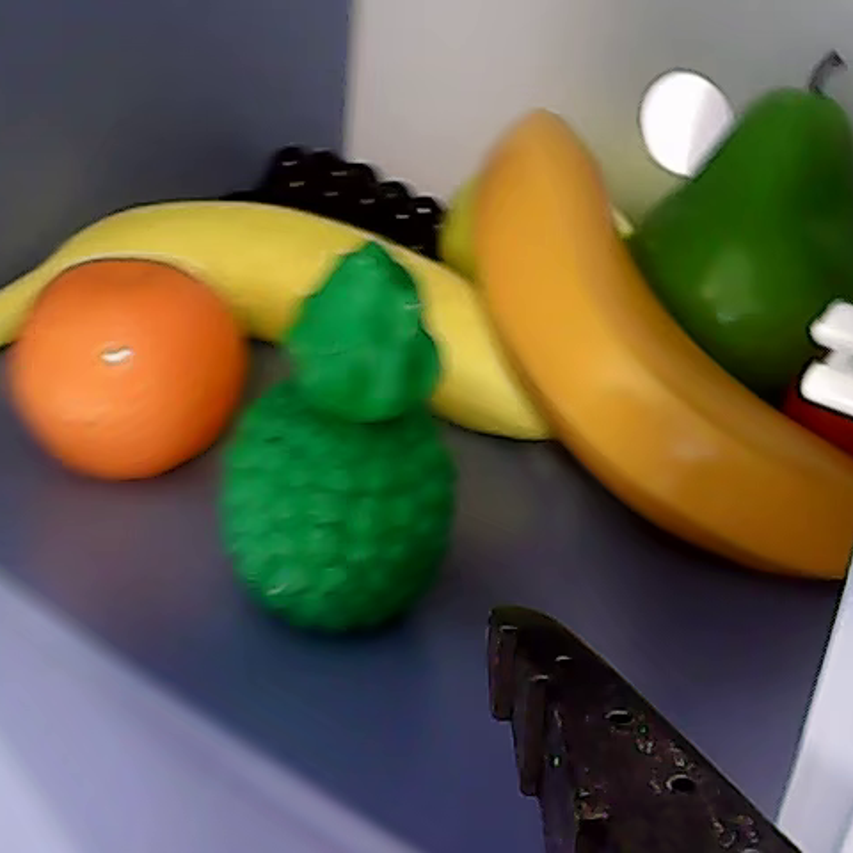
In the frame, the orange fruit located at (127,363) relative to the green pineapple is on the left.
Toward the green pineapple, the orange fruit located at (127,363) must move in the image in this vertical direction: down.
